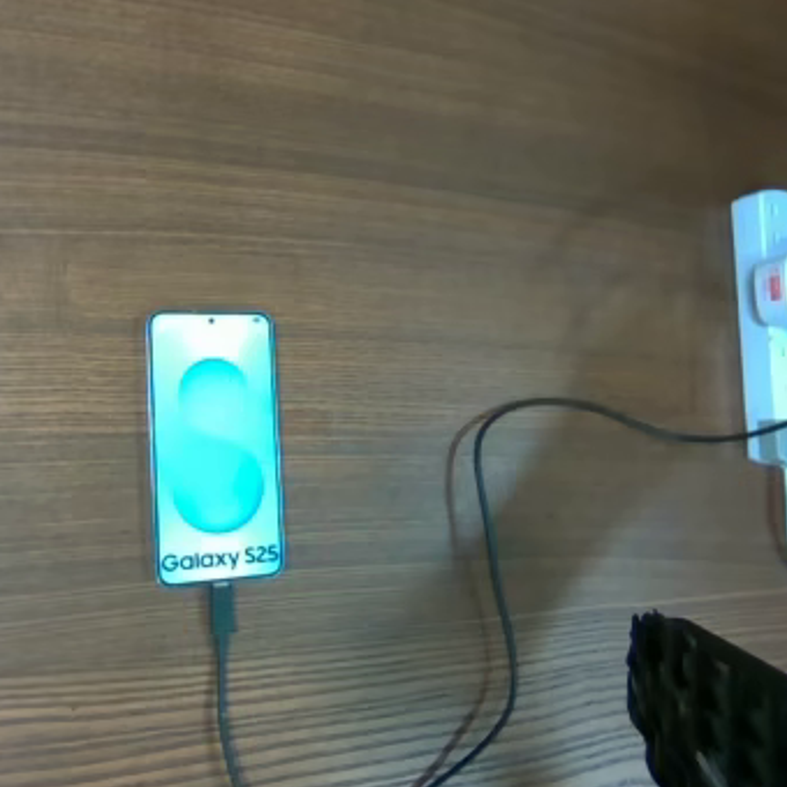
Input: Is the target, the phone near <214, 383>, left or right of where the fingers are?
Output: For the phone near <214, 383>, it's left.
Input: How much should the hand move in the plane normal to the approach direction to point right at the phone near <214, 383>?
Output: It's 1.8 in to the left and 4.2 in down in the gripper's frame.
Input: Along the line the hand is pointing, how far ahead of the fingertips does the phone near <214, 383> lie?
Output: Looks like 11.8 in.
